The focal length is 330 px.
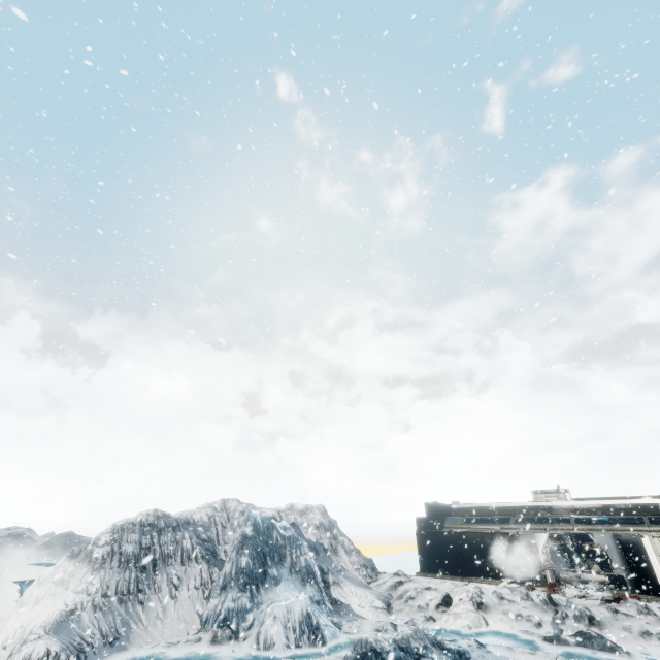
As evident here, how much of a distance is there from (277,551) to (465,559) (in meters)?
13.3

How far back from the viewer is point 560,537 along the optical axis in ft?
87.5

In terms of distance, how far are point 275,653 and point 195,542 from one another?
9.16 m

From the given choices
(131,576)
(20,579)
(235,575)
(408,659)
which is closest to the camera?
(408,659)

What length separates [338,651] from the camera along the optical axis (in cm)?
1412

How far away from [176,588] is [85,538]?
134ft

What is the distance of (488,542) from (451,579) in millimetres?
3599

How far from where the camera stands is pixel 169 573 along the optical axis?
58.7 feet

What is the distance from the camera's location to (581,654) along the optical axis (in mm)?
13430

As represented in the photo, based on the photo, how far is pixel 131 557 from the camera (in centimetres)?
1719

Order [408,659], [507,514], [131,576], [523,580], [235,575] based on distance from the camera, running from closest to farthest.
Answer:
[408,659] → [131,576] → [235,575] → [523,580] → [507,514]

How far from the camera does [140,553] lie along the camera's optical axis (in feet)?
58.4

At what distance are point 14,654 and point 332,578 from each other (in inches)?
586

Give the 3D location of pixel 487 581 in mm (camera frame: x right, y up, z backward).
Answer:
(10261, -16384, -21531)

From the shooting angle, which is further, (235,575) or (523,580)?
(523,580)

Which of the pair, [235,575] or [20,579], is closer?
[235,575]

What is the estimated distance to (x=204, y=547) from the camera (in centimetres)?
2061

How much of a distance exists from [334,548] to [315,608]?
26.8ft

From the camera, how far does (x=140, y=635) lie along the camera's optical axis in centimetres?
1451

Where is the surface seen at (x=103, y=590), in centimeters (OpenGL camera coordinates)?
(-1055, -1213, -1538)

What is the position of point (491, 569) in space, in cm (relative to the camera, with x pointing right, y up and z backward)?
(1083, -1609, -2214)

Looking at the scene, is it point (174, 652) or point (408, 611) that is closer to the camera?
point (174, 652)

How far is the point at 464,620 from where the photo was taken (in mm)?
16531
